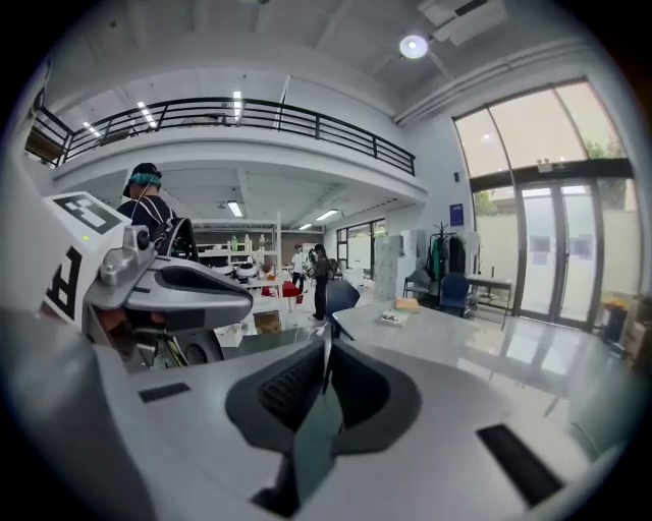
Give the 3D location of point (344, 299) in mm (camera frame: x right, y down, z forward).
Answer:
(172, 399, 1622)

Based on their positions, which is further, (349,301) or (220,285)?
(349,301)

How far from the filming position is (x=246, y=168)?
1896mm

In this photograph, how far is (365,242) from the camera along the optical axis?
17.501ft

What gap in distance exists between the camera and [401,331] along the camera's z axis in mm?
732

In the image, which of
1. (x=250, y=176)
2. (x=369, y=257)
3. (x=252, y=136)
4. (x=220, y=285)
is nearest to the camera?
(x=220, y=285)

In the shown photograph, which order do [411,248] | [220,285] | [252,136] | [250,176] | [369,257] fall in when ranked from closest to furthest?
[220,285]
[252,136]
[250,176]
[411,248]
[369,257]

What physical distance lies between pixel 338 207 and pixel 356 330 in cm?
446.7

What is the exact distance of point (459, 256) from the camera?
2.472 m

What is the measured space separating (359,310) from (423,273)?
2.514m

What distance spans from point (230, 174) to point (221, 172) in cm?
17.6

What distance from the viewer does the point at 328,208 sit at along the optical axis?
14.801 ft

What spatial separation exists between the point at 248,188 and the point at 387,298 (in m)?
4.384

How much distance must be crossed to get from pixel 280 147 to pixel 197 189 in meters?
2.332

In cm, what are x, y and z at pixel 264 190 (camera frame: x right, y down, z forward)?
(-150.0, -167.9, 321.4)

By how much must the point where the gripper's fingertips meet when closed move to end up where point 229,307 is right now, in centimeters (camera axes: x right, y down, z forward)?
(-6.8, -1.9, -0.5)

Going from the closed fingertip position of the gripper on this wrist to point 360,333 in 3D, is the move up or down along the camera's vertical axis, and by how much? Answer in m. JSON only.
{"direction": "down", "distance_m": 0.314}

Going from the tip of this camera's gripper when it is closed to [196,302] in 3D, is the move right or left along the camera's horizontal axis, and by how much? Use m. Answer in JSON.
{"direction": "left", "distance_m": 0.085}

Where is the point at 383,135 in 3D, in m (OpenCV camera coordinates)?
(1.343, -3.134, 3.017)

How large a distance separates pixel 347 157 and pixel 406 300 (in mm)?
2366

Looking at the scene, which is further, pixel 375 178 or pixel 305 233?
pixel 305 233

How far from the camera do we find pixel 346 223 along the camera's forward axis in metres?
5.599

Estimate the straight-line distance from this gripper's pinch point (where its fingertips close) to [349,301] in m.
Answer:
1.591

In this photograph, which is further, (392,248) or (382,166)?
(392,248)

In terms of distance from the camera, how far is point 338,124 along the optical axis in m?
2.428

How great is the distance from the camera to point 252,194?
10.888ft

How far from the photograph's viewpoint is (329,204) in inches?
166.83
